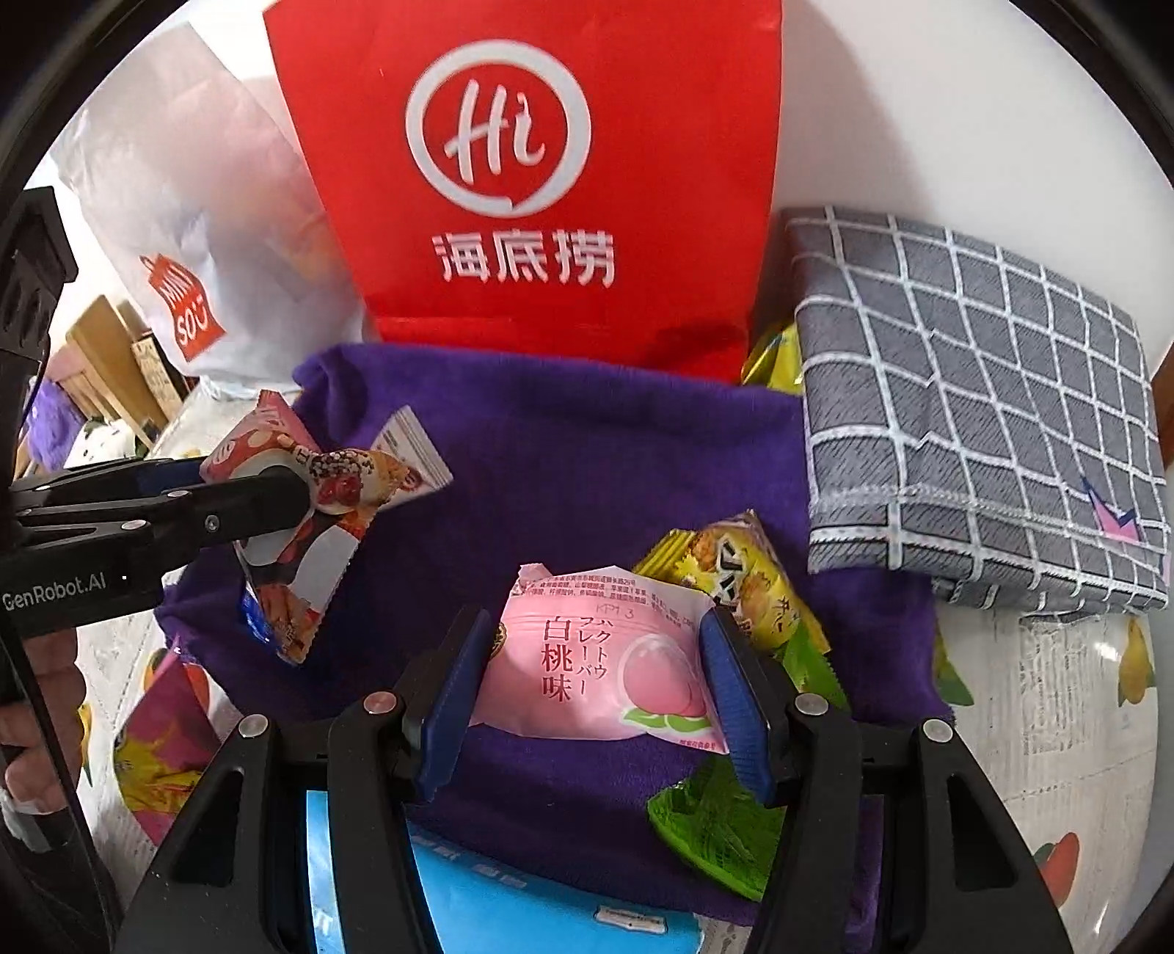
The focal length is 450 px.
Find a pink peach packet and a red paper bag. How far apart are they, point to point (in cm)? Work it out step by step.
Pink peach packet: pixel (596, 654), depth ≈ 10.0 cm
Red paper bag: pixel (532, 177), depth ≈ 15.2 cm
Offset in the image plane ≈ 17.1 cm
Depth offset = 15.2 - 10.0 = 5.2 cm
Straight-line distance = √(offset in the image plane² + depth offset²) = √(17.1² + 5.2²) = 17.9 cm
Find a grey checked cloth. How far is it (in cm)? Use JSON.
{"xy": [984, 452], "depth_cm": 15.0}
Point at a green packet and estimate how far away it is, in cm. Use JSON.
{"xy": [703, 816], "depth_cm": 10.2}
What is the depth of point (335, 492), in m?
0.133
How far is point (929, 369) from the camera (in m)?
0.172
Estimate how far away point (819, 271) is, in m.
0.198
